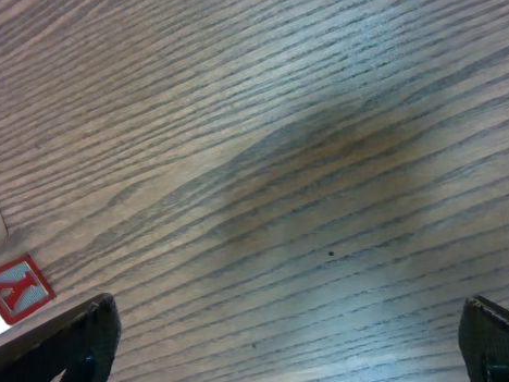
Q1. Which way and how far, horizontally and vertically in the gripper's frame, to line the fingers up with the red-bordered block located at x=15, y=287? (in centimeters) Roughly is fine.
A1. 14 left and 5 down

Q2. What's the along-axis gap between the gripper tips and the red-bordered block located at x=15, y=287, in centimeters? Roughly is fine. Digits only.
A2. 7

